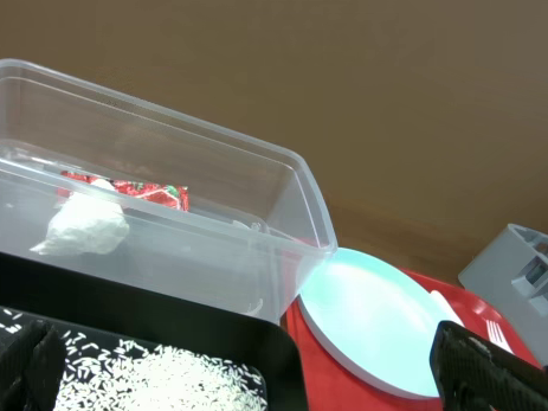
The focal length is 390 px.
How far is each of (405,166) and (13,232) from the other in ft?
1.87

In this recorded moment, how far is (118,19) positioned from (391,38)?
14.78 inches

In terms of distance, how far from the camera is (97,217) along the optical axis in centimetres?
24.5

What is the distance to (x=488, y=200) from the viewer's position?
70.1cm

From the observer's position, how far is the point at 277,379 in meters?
0.28

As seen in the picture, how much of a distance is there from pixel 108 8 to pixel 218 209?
1.021 feet

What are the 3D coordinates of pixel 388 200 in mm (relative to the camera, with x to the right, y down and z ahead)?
(199, -8, 685)

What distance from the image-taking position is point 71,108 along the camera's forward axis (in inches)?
14.73

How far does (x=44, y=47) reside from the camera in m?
0.51

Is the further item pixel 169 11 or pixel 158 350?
pixel 169 11

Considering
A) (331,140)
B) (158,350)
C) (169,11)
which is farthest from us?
(331,140)

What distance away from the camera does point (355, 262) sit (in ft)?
1.46

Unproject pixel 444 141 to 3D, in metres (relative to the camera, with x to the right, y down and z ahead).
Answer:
(0.273, -0.103, 0.636)

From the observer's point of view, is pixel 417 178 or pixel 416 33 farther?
pixel 417 178

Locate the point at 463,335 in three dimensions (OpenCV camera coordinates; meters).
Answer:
(0.041, 0.028, 0.085)

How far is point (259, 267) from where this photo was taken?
0.28 metres

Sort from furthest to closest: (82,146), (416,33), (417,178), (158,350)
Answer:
(417,178), (416,33), (82,146), (158,350)

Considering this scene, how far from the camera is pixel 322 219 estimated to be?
1.041ft

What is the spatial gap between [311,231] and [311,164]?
331 mm

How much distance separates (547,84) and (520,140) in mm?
89

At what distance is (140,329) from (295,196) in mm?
193

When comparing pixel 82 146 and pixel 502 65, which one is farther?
pixel 502 65

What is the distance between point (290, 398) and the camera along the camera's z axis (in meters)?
0.26
